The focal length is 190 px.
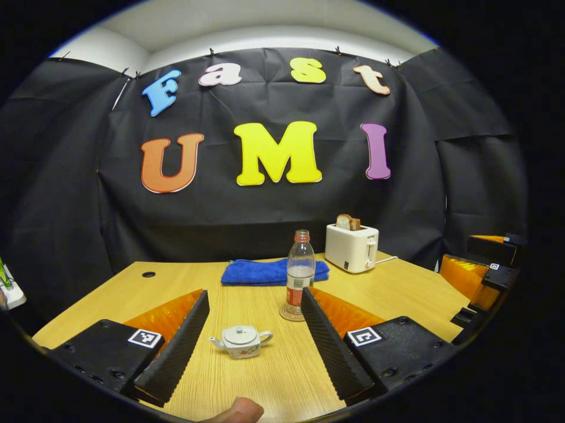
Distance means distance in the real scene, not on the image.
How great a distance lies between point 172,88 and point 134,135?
0.35m

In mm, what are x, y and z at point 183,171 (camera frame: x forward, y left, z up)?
(661, 394, 189)

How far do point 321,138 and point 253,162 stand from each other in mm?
310

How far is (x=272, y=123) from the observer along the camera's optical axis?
0.69 meters

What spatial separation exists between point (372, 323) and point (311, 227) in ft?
2.16

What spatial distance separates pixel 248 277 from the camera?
522mm

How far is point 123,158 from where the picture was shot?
59.1cm

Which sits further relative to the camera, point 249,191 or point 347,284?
point 249,191

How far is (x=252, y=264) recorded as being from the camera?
0.62 m

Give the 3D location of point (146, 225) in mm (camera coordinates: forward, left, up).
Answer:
(631, 570, -66)

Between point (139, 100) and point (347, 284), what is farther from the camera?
point (139, 100)

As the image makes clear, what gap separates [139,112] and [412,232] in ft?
4.93

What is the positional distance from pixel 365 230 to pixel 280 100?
2.288 ft

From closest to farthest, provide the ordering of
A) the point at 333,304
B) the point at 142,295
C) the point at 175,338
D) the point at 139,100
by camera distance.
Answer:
the point at 175,338, the point at 333,304, the point at 142,295, the point at 139,100

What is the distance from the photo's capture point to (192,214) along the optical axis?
0.66 metres

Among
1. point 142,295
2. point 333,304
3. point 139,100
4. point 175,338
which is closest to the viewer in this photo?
point 175,338

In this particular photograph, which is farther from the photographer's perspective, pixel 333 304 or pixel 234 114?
pixel 234 114

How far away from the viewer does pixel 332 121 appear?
72.0 centimetres

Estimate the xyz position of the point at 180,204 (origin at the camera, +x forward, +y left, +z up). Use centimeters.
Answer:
(65.5, 39.7, 3.4)

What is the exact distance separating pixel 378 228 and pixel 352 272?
0.32 m

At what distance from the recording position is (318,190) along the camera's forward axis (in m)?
0.73

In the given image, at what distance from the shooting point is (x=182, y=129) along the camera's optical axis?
2.189 feet

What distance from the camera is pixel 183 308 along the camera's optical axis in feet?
0.33
